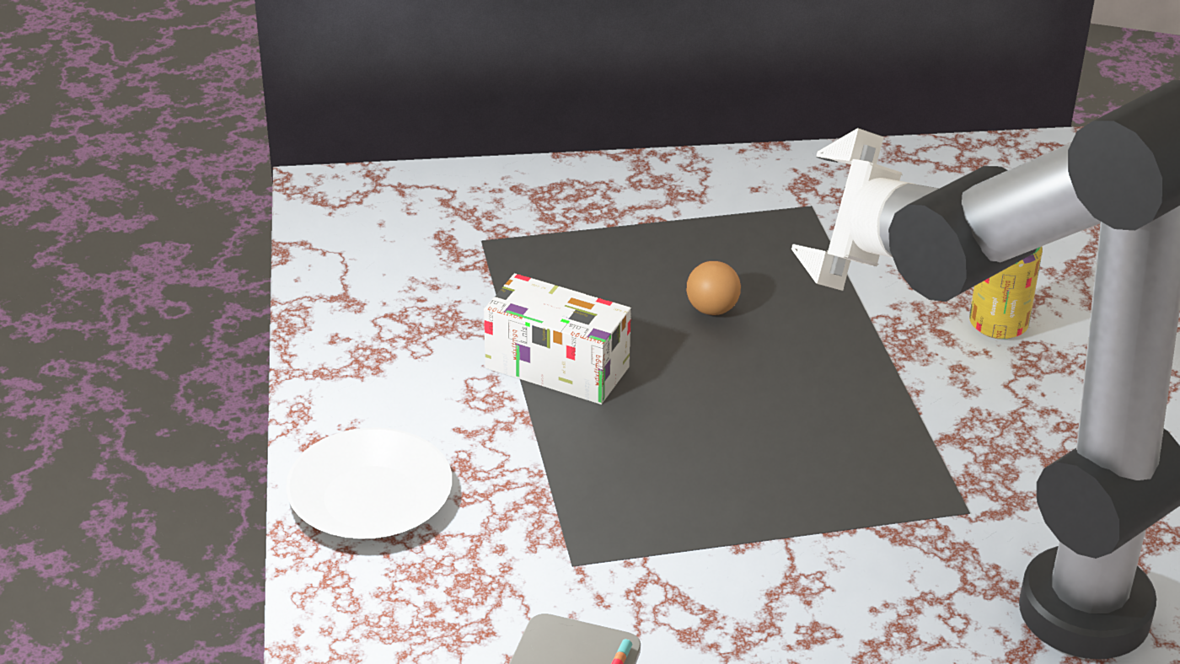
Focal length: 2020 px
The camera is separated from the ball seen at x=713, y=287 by 2.09 m.
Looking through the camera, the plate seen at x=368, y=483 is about 1.91 m away.
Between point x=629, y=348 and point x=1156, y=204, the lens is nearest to point x=1156, y=204.
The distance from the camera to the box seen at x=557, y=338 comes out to 1.99 m.
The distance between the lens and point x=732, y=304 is 2.11 m.
